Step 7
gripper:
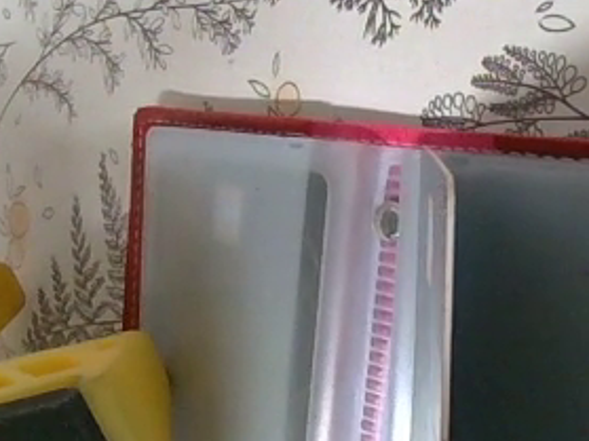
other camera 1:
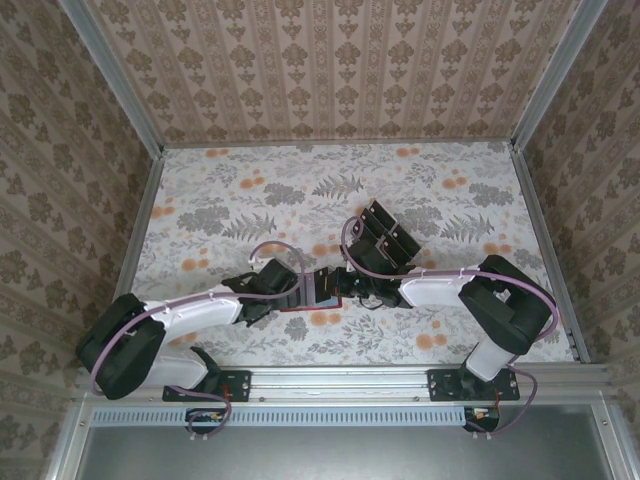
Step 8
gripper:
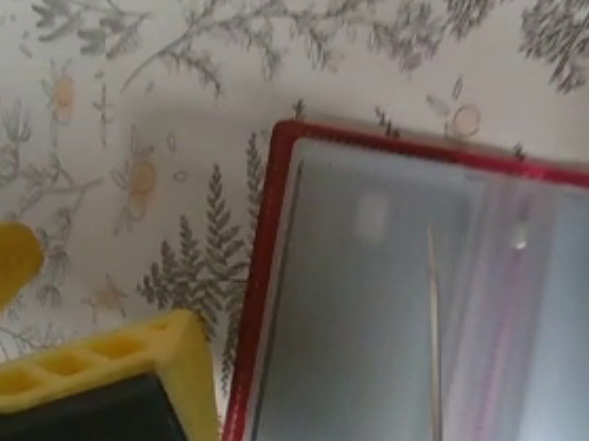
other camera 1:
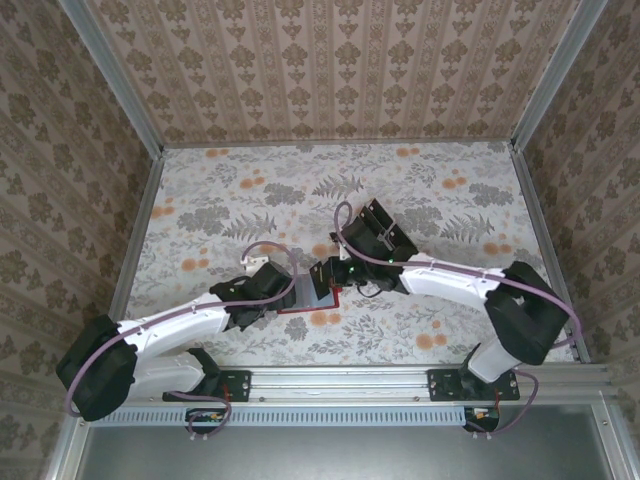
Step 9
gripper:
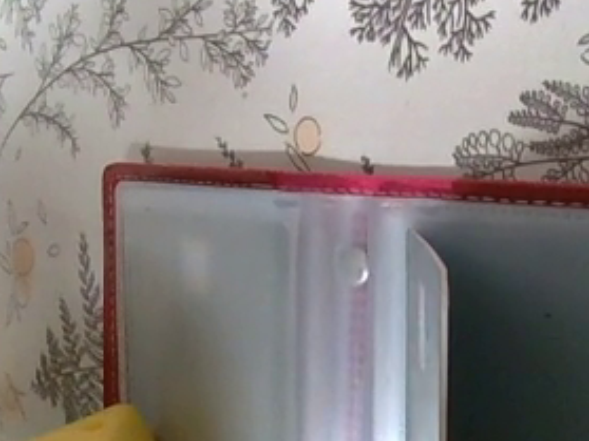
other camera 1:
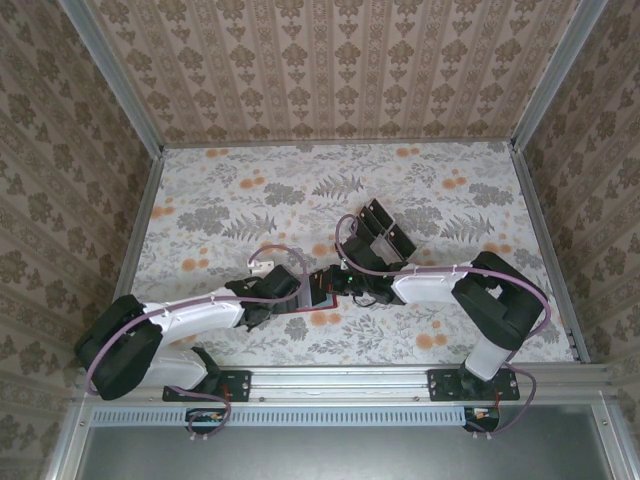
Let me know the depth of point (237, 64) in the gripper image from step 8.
25.3 centimetres
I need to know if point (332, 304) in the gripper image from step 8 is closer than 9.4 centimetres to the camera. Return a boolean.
false
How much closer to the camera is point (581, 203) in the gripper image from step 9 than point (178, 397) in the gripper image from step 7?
6.6 centimetres
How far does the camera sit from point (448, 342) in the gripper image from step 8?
19.2 centimetres
